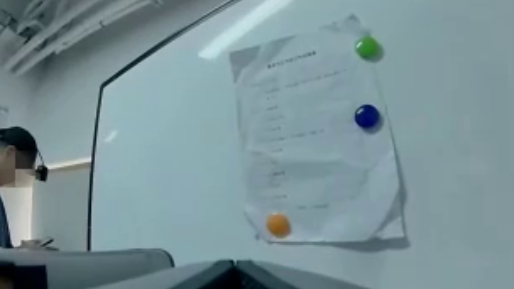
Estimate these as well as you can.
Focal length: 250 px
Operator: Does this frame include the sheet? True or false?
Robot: True
